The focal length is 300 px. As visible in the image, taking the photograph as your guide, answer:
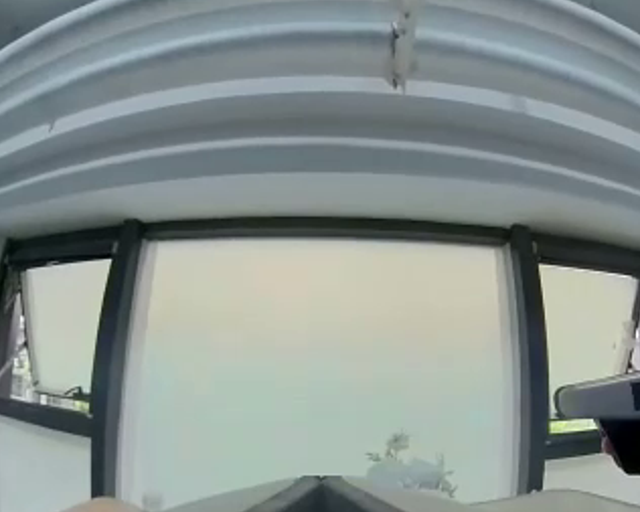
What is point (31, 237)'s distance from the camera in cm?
131.0

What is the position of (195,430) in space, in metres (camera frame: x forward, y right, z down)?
(0.972, -0.475, 0.639)

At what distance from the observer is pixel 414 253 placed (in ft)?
4.07

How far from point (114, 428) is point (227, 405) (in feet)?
1.58

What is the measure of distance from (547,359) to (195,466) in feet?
4.65

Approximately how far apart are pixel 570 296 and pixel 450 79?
1067mm

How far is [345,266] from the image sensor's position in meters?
1.22

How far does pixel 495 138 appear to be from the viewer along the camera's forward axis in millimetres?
1062

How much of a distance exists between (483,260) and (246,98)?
109.3 cm

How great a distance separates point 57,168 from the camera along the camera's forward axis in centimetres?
110.9

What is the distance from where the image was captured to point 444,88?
92.6 cm

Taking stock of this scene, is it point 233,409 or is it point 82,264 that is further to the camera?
point 82,264

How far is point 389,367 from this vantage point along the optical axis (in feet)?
3.47

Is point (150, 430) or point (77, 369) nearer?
point (150, 430)

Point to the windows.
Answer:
[308,357]

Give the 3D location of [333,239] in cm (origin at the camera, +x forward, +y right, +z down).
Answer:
(127.0, 5.4, -6.8)

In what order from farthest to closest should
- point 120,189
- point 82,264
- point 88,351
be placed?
point 82,264 → point 88,351 → point 120,189

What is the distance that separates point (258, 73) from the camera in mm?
882
